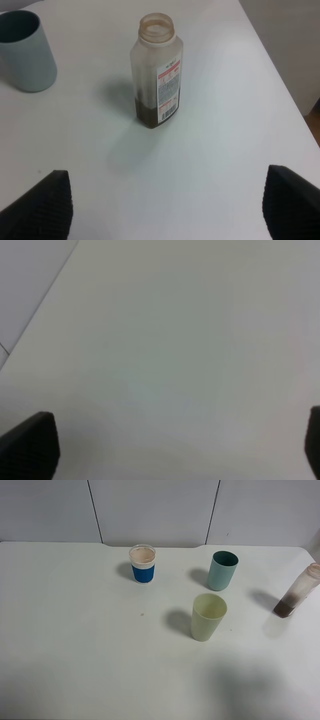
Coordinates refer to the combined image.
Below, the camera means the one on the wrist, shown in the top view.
Along the gripper's axis, how far is the bottle at pixel (155, 74) ahead of the jaws (cm)?
23 centimetres
